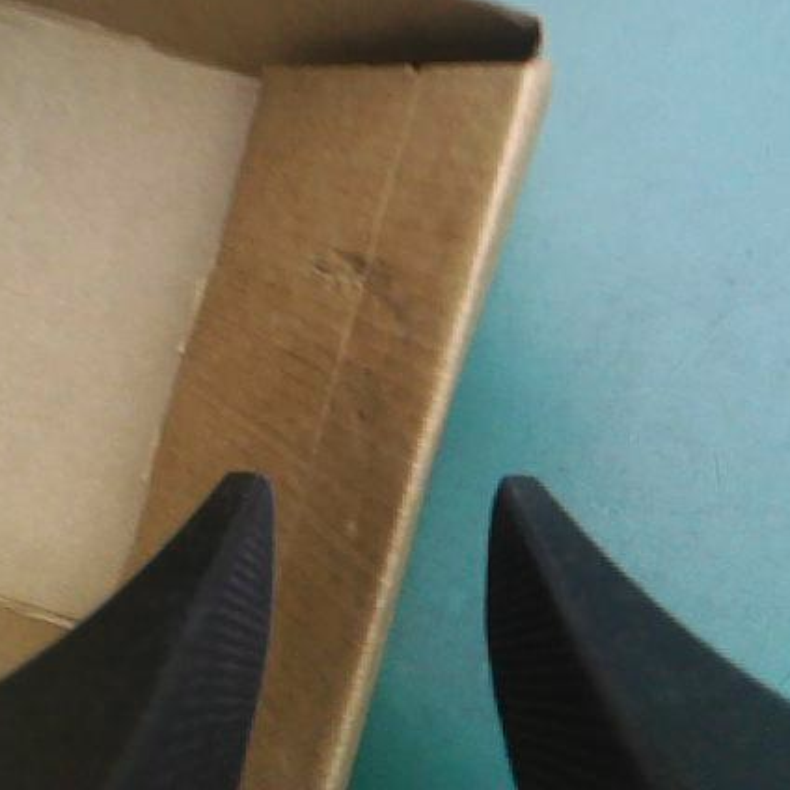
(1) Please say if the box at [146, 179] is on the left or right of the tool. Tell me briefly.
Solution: Looks like left.
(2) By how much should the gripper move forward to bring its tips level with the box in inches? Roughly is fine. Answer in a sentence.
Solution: The box is 6 inches ahead.
